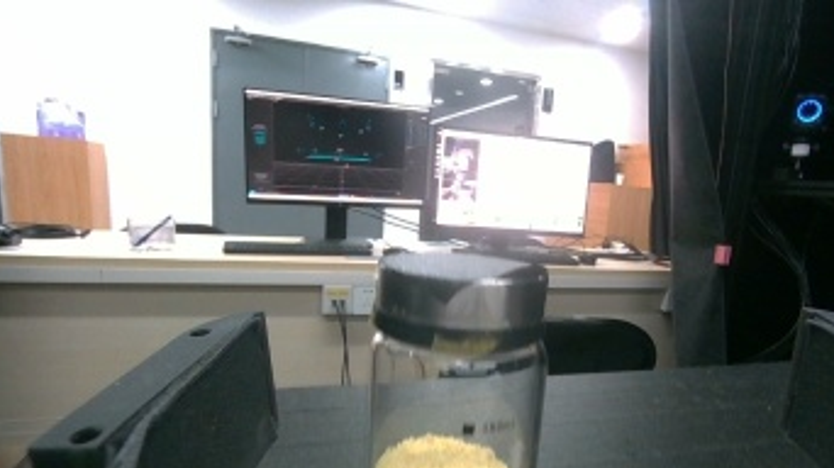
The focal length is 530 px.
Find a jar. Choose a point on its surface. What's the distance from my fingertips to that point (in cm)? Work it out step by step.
Where the fingertips would meet: pixel (521, 327), depth ≈ 11.4 cm
Jar: pixel (459, 361), depth ≈ 14.9 cm
Forward = object depth - fingertip depth = 14.9 - 11.4 = 3.5 cm
Right of the fingertips ≈ -1.4 cm
Down from the fingertips ≈ 1.2 cm
Straight-line distance = √(forward² + right² + down²) = √(3.5² + (-1.4)² + 1.2²) = 4.0 cm
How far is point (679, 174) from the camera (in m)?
1.468
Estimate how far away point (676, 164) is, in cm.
146.5
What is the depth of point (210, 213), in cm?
411.3
